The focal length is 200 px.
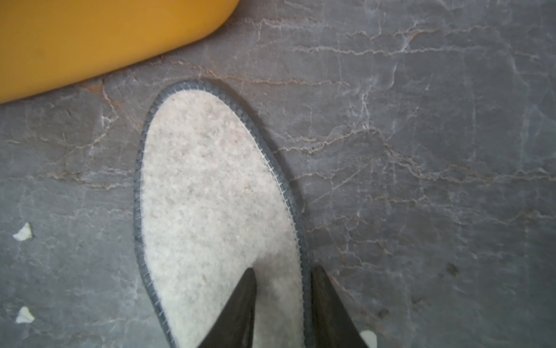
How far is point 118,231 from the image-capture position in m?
0.099

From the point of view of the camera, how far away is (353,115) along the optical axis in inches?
3.73

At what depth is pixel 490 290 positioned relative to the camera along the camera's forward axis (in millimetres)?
85

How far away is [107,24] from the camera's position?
8.8 cm

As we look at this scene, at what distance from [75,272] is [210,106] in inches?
3.93

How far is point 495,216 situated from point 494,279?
25 mm

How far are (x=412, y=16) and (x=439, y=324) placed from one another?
0.135 m

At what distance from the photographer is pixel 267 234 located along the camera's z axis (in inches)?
3.56

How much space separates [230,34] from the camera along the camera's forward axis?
0.099 m

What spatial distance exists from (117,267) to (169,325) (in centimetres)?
3.6

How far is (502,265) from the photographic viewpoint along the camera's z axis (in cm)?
8.5

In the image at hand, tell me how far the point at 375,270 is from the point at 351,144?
2.13 inches

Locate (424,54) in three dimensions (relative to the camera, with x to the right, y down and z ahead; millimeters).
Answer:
(72, -55, 94)

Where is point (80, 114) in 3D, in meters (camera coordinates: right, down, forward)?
(-0.102, -0.029, 0.103)

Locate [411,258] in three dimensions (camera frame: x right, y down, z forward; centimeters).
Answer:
(6.0, 3.5, 8.8)

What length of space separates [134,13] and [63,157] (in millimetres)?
77

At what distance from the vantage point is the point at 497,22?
0.092 m

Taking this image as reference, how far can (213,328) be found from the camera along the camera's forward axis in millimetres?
66
